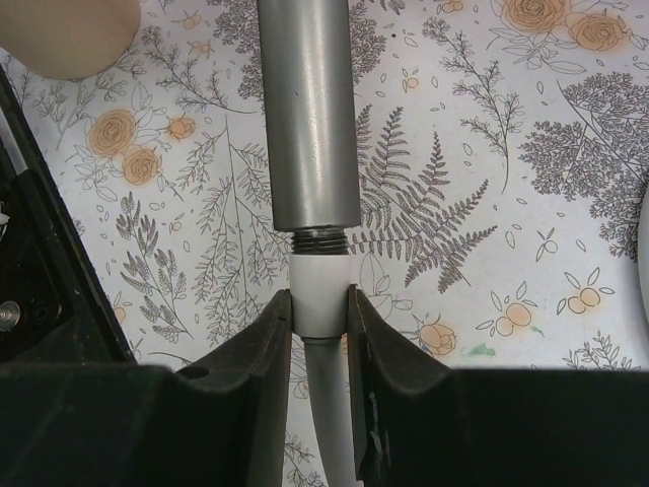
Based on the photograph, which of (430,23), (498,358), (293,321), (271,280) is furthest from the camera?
(430,23)

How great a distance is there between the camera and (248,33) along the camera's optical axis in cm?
29.2

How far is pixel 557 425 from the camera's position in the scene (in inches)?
1.21

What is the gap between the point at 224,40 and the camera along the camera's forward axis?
0.295 meters

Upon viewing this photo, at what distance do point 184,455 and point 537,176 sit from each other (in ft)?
0.774

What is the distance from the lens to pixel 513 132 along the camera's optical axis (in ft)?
0.770

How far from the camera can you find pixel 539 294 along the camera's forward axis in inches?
8.22

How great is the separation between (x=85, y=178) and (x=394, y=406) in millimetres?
303

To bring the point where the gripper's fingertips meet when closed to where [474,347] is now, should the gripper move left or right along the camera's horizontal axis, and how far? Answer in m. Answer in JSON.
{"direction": "right", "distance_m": 0.080}

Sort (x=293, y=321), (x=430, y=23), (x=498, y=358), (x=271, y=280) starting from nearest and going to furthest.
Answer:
(x=293, y=321), (x=498, y=358), (x=271, y=280), (x=430, y=23)

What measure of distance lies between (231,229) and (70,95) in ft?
0.611

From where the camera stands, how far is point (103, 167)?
284mm

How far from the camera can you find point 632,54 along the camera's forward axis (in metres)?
0.234

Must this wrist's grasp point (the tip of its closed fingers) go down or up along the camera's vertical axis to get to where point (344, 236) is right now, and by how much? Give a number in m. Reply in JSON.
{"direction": "up", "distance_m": 0.023}

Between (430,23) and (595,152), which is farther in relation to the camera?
(430,23)

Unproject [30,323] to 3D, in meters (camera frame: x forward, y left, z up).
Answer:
(0.258, 0.192, -0.049)

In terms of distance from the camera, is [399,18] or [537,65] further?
[399,18]

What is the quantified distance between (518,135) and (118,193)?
26.3 cm

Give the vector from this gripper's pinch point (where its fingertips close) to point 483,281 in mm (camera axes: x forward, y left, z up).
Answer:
(67, -87, 1)

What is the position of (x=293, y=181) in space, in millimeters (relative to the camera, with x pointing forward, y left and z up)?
(131, 10, 22)

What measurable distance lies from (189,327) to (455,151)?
192 millimetres

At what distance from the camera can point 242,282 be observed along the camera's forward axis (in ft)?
0.792

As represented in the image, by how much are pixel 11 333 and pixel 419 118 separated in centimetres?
29.8

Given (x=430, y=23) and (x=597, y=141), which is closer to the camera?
(x=597, y=141)

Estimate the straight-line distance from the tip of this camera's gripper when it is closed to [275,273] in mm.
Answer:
94

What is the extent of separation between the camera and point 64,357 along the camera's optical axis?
0.255 metres

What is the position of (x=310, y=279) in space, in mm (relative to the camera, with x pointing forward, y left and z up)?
(133, 5, -10)
